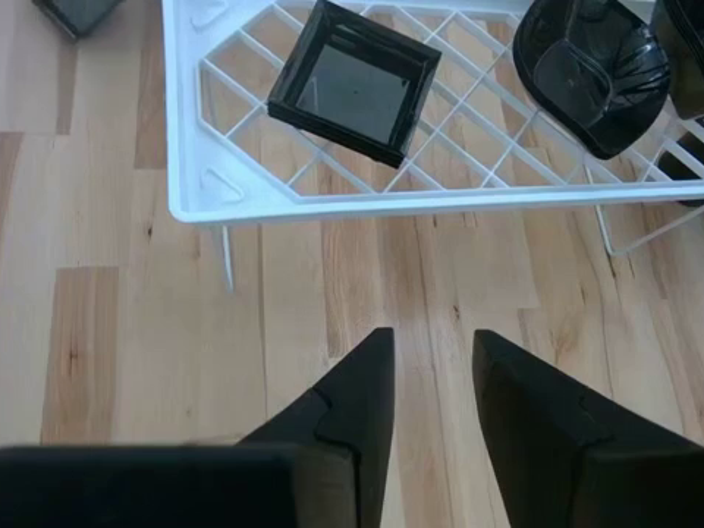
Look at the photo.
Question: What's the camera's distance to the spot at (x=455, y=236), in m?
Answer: The spot at (x=455, y=236) sits about 0.389 m away.

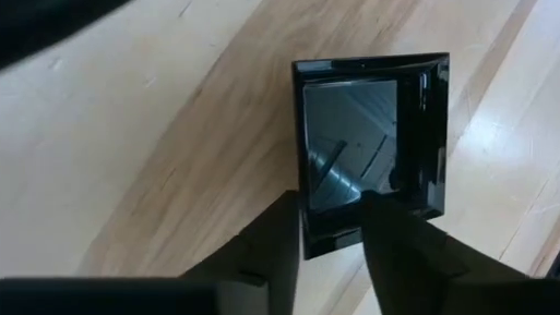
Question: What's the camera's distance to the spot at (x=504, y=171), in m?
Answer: The spot at (x=504, y=171) sits about 0.174 m away.

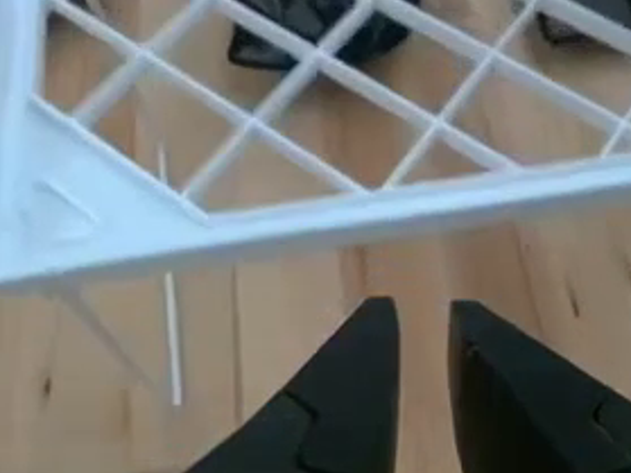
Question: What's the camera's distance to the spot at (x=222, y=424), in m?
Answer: The spot at (x=222, y=424) sits about 0.286 m away.

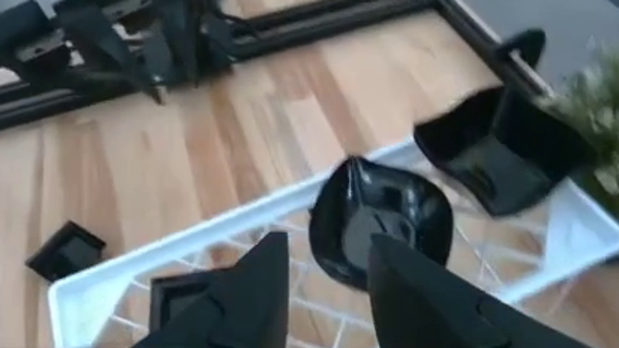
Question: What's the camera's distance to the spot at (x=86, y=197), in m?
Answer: The spot at (x=86, y=197) sits about 0.543 m away.

